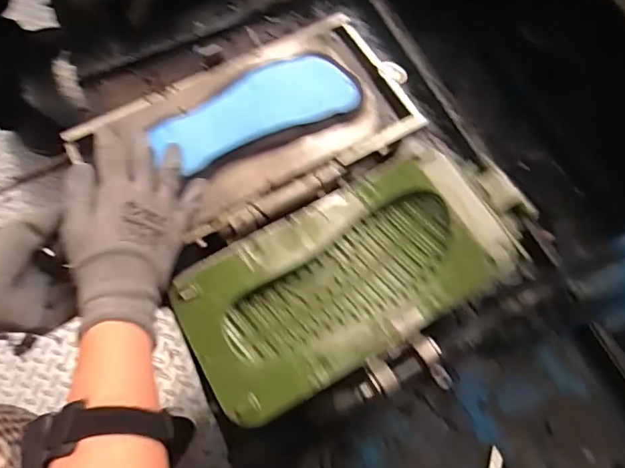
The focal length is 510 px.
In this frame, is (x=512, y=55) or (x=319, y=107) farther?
(x=512, y=55)

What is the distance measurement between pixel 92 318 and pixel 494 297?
537mm

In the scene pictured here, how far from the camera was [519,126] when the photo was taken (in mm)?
1836

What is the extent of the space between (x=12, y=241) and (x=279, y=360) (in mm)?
274

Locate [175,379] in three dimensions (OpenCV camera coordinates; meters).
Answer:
(-0.344, 0.362, 1.296)

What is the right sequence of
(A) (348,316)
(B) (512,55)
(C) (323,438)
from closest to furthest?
(A) (348,316) → (C) (323,438) → (B) (512,55)

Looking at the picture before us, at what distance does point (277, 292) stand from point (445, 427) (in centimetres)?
29.0

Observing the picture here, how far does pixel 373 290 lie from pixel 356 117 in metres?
0.210

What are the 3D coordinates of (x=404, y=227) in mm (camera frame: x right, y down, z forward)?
(105, -9, 599)

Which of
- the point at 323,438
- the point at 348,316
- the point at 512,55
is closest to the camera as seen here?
the point at 348,316

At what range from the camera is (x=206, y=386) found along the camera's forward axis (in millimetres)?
519

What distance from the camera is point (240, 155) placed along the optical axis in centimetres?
58.4

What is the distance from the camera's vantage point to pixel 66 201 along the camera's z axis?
446mm

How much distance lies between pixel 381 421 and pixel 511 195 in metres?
0.315

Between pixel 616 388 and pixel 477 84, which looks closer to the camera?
pixel 616 388

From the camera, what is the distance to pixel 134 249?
1.411ft

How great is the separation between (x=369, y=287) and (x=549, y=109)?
4.825 ft

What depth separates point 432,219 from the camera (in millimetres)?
595

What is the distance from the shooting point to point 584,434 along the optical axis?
0.692m

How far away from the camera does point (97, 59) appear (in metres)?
0.782

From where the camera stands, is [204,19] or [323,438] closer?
[323,438]

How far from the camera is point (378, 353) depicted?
54.4 centimetres

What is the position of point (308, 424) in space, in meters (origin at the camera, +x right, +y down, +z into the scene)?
(-0.006, 0.233, 0.646)
